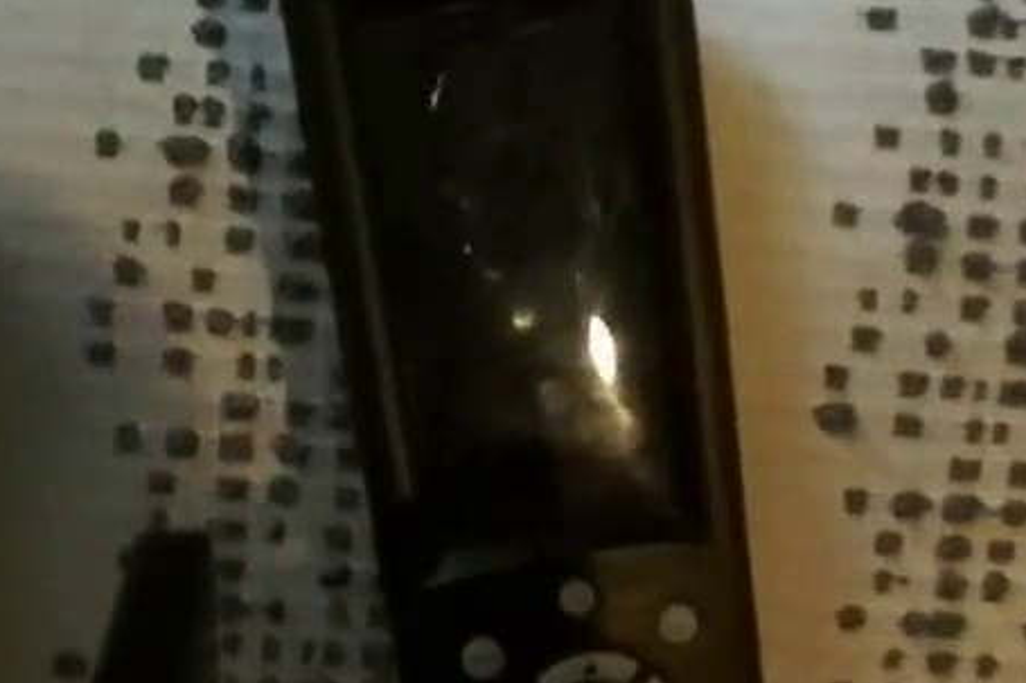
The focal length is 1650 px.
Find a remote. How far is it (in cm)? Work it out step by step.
Location: (492, 41)
Opposite edges: (360, 459), (732, 418)
Size in pixels = sqrt((732 - 360)^2 + (459 - 418)^2) = 374 px
Physical size: about 5.6 cm
Depth = focal length * physical size / size in pixels = 1650 * 5.6 / 374 = 24.7 cm
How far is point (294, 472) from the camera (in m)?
0.269
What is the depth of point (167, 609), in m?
0.137
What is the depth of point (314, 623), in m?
0.274
